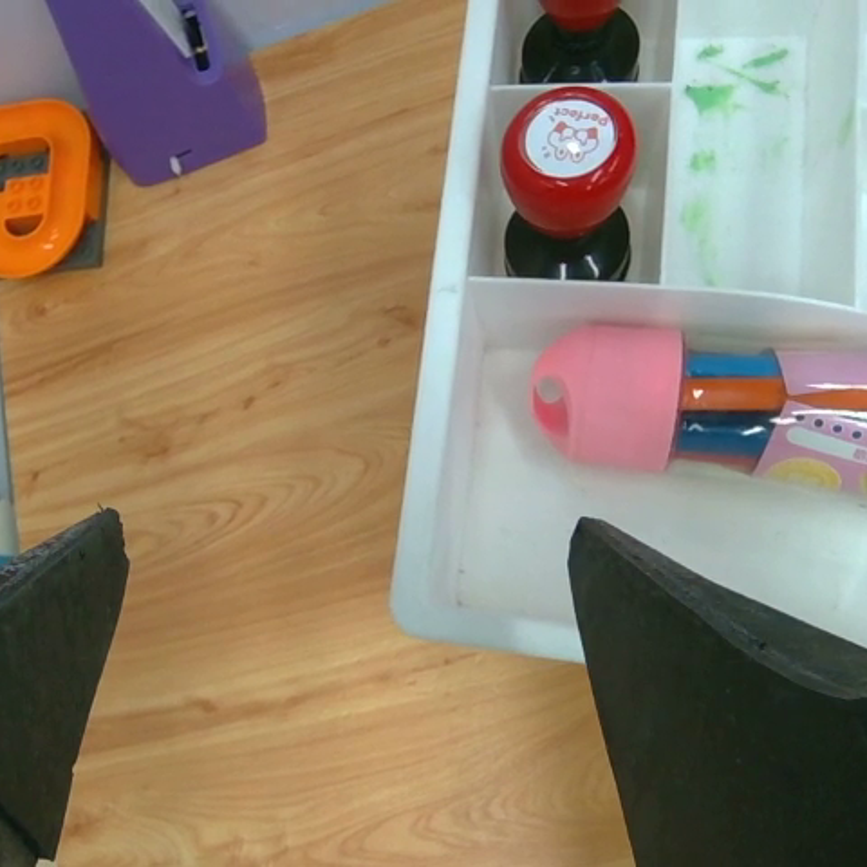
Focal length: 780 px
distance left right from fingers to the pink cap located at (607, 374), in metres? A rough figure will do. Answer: 0.07 metres to the right
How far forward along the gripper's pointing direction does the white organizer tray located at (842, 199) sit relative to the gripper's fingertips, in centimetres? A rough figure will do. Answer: 12 centimetres
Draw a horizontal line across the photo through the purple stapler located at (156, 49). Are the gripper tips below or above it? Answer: below
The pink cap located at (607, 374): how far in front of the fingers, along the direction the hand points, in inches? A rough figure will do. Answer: 3 inches
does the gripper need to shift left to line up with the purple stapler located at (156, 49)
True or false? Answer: true
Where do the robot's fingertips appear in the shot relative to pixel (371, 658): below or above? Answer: above
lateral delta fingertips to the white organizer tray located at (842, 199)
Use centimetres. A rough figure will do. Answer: 15 centimetres to the right
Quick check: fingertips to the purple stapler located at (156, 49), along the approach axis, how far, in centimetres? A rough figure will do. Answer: 40 centimetres
